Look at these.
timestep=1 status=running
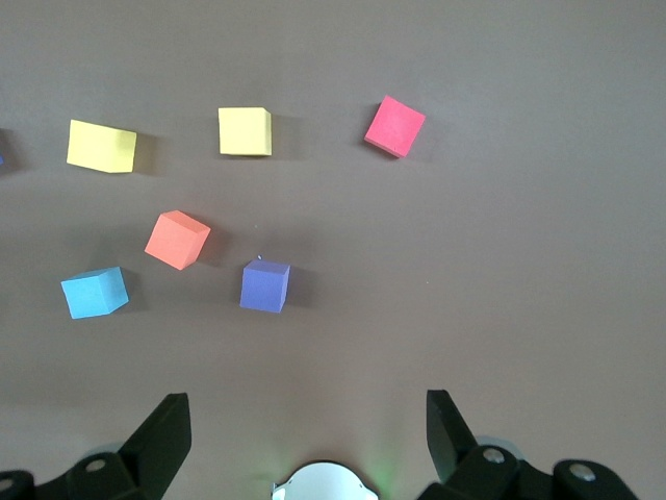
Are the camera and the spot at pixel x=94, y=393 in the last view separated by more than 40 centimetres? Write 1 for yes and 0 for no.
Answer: 1
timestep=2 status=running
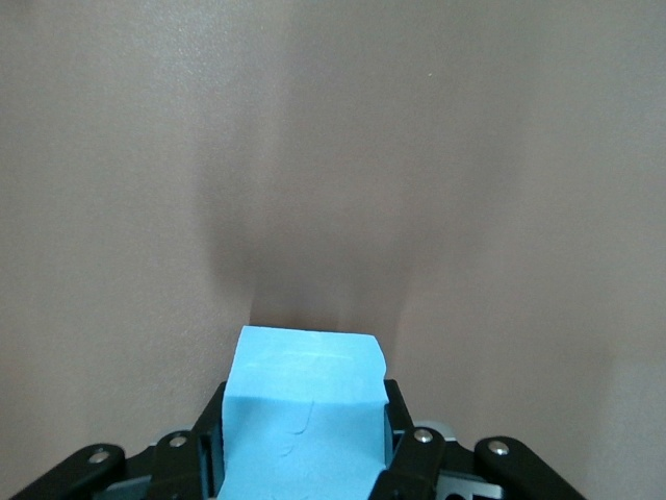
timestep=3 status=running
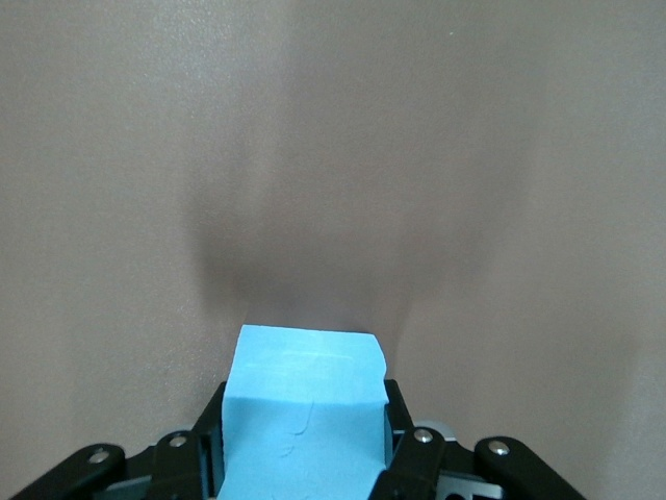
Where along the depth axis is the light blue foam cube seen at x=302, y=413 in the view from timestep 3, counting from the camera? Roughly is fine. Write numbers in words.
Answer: twelve centimetres
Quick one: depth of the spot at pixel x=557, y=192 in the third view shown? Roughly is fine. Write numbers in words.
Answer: nineteen centimetres
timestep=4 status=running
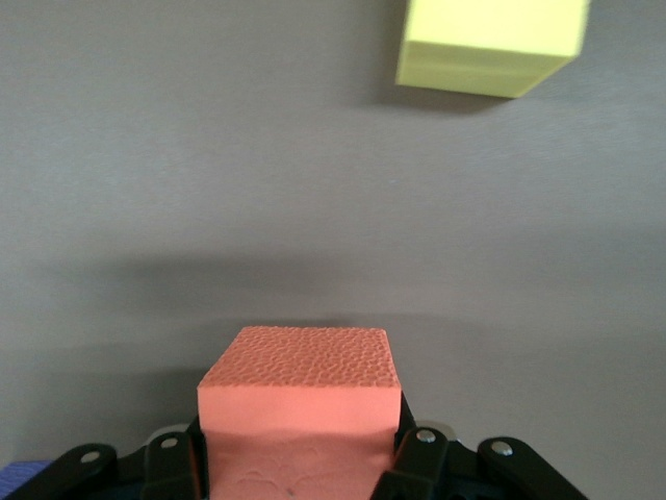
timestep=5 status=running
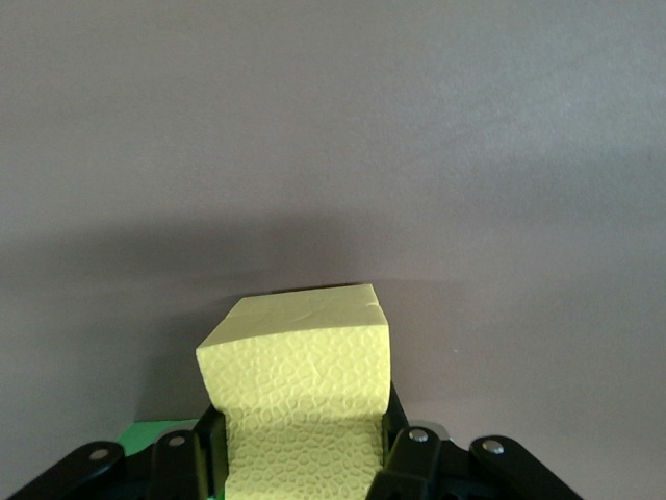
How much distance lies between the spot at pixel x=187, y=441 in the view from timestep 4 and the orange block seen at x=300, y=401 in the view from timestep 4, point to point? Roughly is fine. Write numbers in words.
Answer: three centimetres
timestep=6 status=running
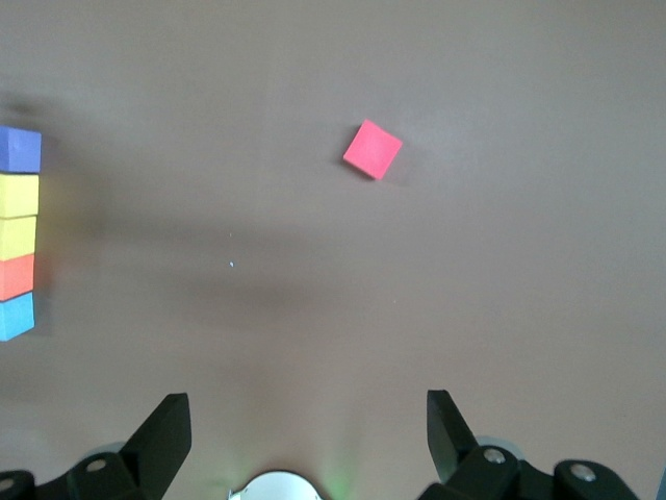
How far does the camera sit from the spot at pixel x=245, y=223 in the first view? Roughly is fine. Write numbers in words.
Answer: sixty-three centimetres
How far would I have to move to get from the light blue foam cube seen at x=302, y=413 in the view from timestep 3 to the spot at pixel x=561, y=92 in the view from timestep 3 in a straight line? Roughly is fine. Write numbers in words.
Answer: seventeen centimetres
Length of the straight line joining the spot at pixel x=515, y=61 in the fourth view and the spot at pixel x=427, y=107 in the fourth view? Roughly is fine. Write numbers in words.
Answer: five centimetres
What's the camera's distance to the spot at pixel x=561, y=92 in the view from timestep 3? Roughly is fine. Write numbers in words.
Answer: eighteen centimetres
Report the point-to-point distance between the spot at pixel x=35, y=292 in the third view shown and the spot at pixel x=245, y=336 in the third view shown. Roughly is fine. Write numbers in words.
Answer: nine centimetres
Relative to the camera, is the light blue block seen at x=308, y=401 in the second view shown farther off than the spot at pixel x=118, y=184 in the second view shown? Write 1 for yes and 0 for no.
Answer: 0
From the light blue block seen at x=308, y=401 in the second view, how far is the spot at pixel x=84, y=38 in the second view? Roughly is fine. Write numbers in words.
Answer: sixteen centimetres
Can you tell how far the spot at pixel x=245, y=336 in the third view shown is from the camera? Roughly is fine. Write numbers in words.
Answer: sixteen centimetres
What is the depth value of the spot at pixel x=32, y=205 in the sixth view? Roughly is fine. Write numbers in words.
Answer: sixty-one centimetres
